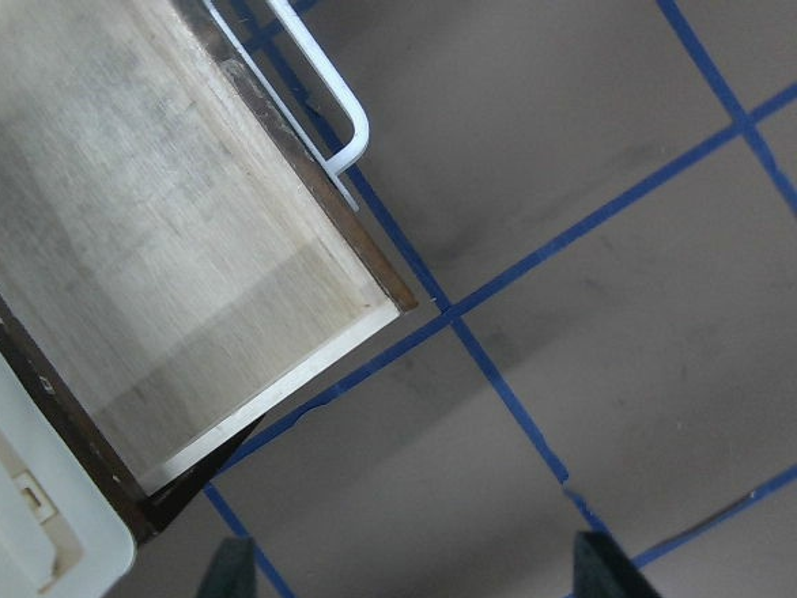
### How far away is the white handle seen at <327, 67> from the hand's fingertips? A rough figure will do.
~9 inches

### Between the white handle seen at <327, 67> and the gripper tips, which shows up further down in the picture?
the gripper tips

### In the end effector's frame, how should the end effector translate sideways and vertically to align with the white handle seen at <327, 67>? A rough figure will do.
1 inch to the left; 7 inches up

